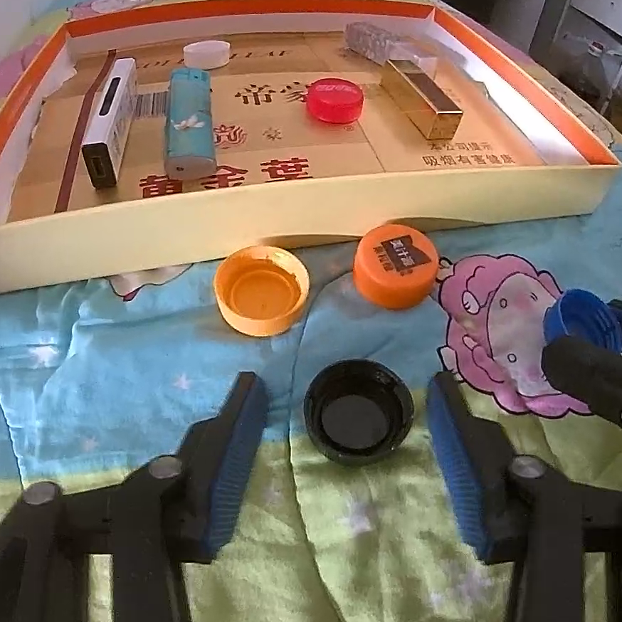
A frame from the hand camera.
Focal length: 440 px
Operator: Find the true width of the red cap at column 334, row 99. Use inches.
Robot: Approx. 1.2 in
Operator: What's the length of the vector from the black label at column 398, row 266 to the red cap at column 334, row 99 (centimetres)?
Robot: Approx. 11.0 cm
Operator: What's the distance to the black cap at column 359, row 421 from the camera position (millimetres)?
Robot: Approx. 120 mm
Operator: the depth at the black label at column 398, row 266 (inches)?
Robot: Approx. 5.9 in
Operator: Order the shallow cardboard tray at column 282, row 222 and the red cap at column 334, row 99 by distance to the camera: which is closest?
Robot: The shallow cardboard tray
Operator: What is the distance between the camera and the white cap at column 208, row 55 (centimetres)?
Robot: Approx. 23.7 cm
